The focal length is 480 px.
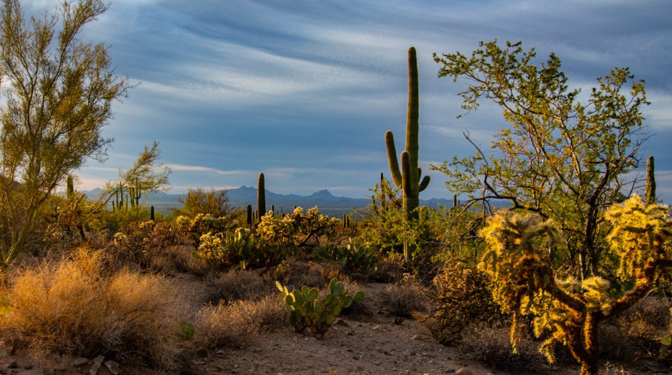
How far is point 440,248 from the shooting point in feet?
25.0

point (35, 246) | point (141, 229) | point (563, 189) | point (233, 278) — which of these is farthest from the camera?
point (141, 229)

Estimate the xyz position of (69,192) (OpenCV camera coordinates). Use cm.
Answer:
(-806, 15, 1467)

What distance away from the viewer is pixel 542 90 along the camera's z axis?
740 cm

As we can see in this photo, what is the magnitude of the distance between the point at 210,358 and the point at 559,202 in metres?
5.25

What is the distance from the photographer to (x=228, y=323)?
6.21 meters

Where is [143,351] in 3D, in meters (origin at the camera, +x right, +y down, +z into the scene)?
(-1.94, 1.66, 4.89)

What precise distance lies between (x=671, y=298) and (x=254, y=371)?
819 centimetres

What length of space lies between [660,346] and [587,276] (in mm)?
1439

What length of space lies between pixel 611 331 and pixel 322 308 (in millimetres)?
4058

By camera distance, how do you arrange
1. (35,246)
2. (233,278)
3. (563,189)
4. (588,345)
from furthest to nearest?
(35,246) → (233,278) → (563,189) → (588,345)

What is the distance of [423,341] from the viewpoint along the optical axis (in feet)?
22.6

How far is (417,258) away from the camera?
1242 cm

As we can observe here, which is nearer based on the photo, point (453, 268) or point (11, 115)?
point (453, 268)

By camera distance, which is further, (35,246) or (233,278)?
(35,246)

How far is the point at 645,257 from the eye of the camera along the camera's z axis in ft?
14.9

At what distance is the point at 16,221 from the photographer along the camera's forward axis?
38.9ft

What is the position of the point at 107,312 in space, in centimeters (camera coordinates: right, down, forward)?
(-230, 126, 489)

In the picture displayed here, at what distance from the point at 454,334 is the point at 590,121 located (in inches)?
146

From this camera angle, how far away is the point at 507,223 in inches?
170

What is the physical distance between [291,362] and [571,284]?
314 cm

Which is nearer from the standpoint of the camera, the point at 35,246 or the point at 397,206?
the point at 35,246

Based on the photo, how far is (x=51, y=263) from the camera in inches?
267
